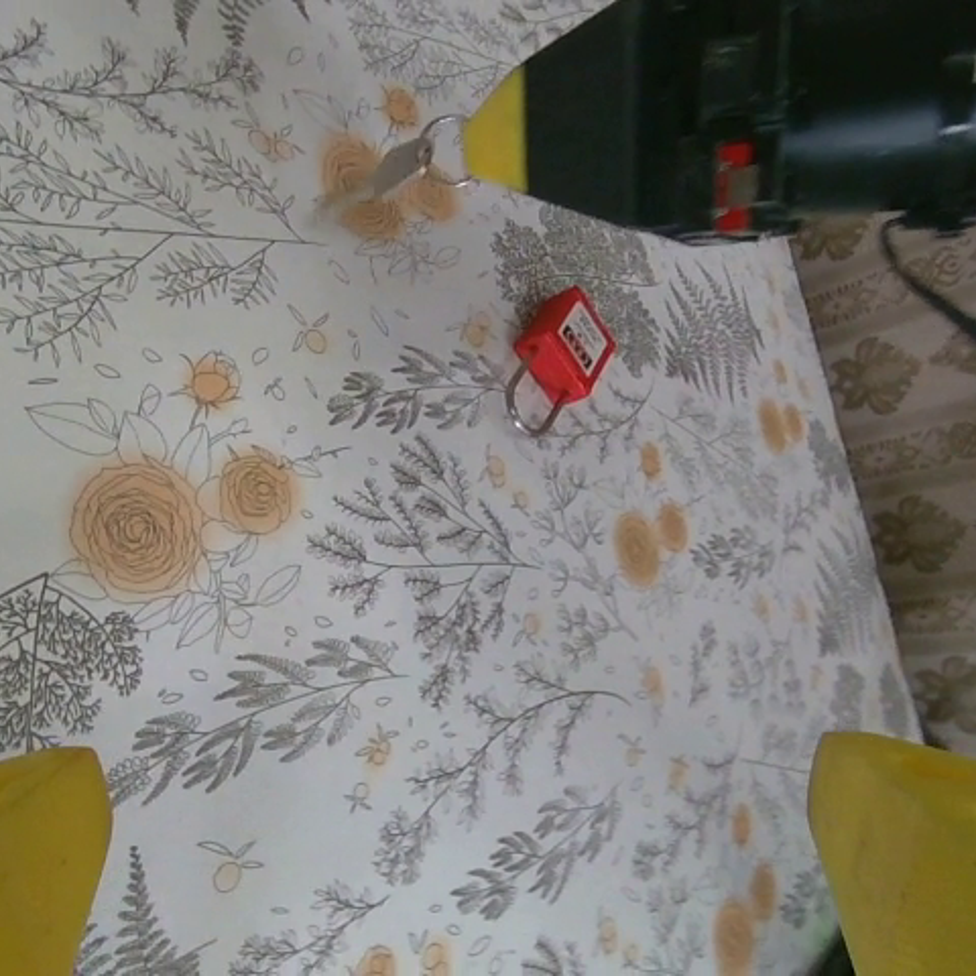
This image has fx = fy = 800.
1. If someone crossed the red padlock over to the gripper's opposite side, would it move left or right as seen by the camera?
Left.
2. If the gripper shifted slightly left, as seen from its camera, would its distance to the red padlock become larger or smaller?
Larger.
